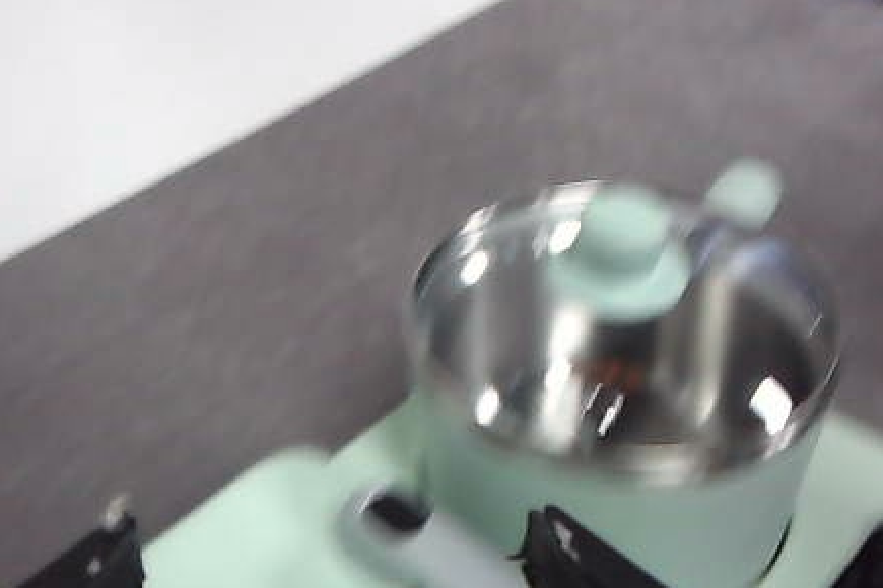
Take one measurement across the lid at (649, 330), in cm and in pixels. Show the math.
True size ≈ 15.4 cm
Edge pixels: (413, 360), (832, 308)
Size in the image = √((832 - 413)² + (360 - 308)²) = 422 px
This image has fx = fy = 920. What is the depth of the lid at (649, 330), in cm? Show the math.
Distance from the camera = focal length × true size / size in the image = 920 × 15.4 / 422 = 33.6 cm
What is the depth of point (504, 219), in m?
0.401
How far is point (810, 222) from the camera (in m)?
0.624
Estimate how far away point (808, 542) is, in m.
0.372
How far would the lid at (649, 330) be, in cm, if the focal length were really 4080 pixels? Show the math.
Distance from the camera = focal length × true size / size in the image = 4080 × 15.4 / 422 = 148.9 cm
